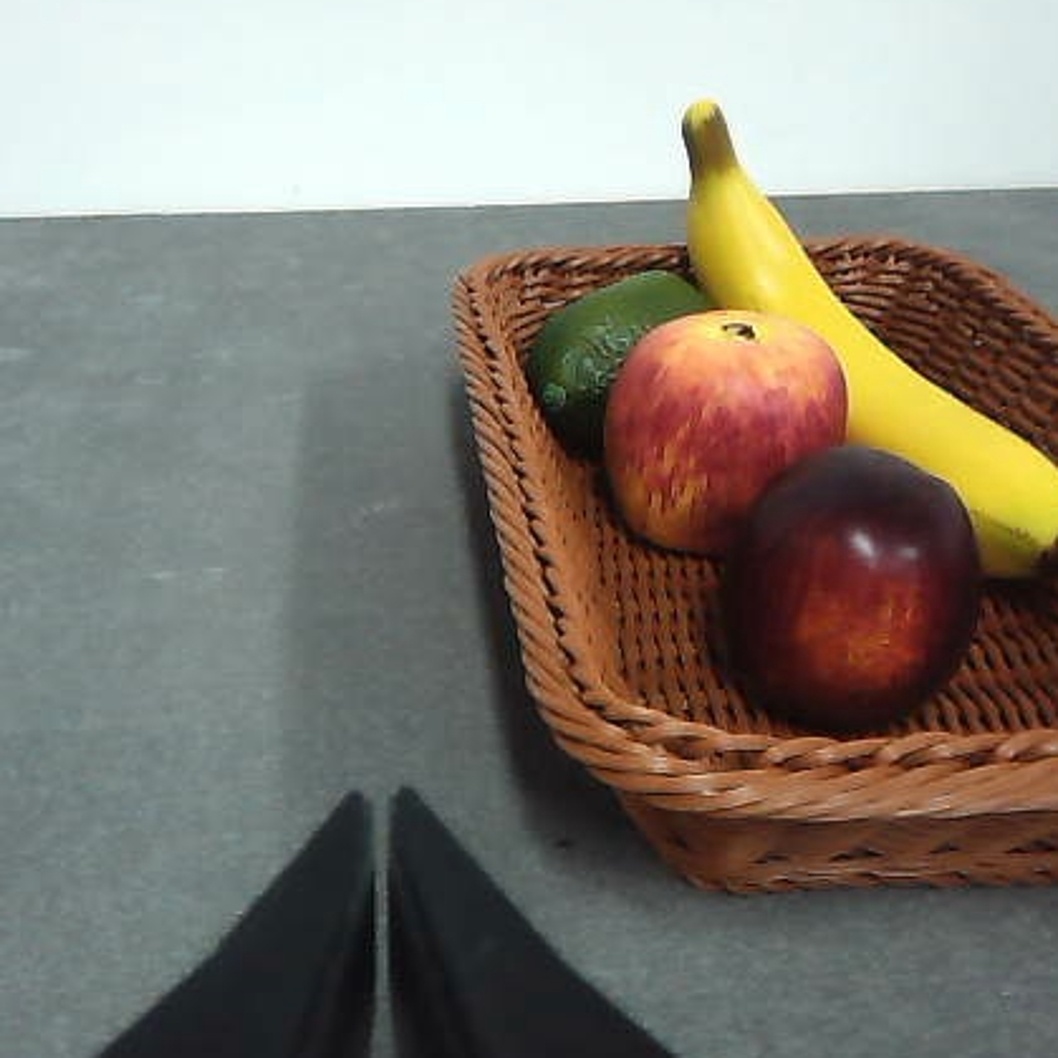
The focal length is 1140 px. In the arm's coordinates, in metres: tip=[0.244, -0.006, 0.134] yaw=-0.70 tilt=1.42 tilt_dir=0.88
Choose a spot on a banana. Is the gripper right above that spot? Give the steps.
Banana: pixel (869, 372)
Going straight down, the gripper lands: below the picture
Offset right in the picture ≈ 0.153 m
Offset up in the picture ≈ 0.256 m
Picture right, in the arm's axes = (cos(yaw), sin(yaw)) = (cos(-0.70), sin(-0.70)) = (0.765, -0.644)
Picture up, in the arm's axes = (-sin(yaw), cos(yaw)) = (0.644, 0.765)
Move = offset right * picture right + offset up * picture up = 0.153 * (0.765, -0.644) + 0.256 * (0.644, 0.765) = (0.282, 0.097) m
Goal = tip + move = (0.244, -0.006) + (0.282, 0.097) = (0.526, 0.091) m
Distance to move = sqrt(0.282^2 + 0.097^2) = 0.298 m
Lined up (within 0.02 m)? 0.298 >= 0.02, so no
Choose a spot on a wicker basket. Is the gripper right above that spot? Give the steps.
Wicker basket: pixel (566, 627)
Going straight down, the gripper lands: below the picture
Offset right in the picture ≈ 0.036 m
Offset up in the picture ≈ 0.110 m
Picture right, in the arm's axes = (cos(yaw), sin(yaw)) = (cos(-0.70), sin(-0.70)) = (0.765, -0.644)
Picture up, in the arm's axes = (-sin(yaw), cos(yaw)) = (0.644, 0.765)
Move = offset right * picture right + offset up * picture up = 0.036 * (0.765, -0.644) + 0.110 * (0.644, 0.765) = (0.098, 0.061) m
Goal = tip + move = (0.244, -0.006) + (0.098, 0.061) = (0.342, 0.055) m
Distance to move = sqrt(0.098^2 + 0.061^2) = 0.115 m
Lined up (within 0.02 m)? 0.115 >= 0.02, so no
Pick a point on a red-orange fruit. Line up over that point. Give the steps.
Red-orange fruit: pixel (723, 425)
Going straight down, the gripper lands: below the picture
Offset right in the picture ≈ 0.092 m
Offset up in the picture ≈ 0.203 m
Picture right, in the arm's axes = (cos(yaw), sin(yaw)) = (cos(-0.70), sin(-0.70)) = (0.765, -0.644)
Picture up, in the arm's axes = (-sin(yaw), cos(yaw)) = (0.644, 0.765)
Move = offset right * picture right + offset up * picture up = 0.092 * (0.765, -0.644) + 0.203 * (0.644, 0.765) = (0.201, 0.096) m
Goal = tip + move = (0.244, -0.006) + (0.201, 0.096) = (0.445, 0.090) m
Distance to move = sqrt(0.201^2 + 0.096^2) = 0.223 m
Already lined up (within 0.02 m)? 0.223 >= 0.02, so no
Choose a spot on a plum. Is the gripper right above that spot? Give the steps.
Plum: pixel (849, 587)
Going straight down, the gripper lands: below the picture
Offset right in the picture ≈ 0.104 m
Offset up in the picture ≈ 0.132 m
Picture right, in the arm's axes = (cos(yaw), sin(yaw)) = (cos(-0.70), sin(-0.70)) = (0.765, -0.644)
Picture up, in the arm's axes = (-sin(yaw), cos(yaw)) = (0.644, 0.765)
Move = offset right * picture right + offset up * picture up = 0.104 * (0.765, -0.644) + 0.132 * (0.644, 0.765) = (0.165, 0.034) m
Goal = tip + move = (0.244, -0.006) + (0.165, 0.034) = (0.409, 0.028) m
Distance to move = sqrt(0.165^2 + 0.034^2) = 0.168 m
Lined up (within 0.02 m)? 0.168 >= 0.02, so no
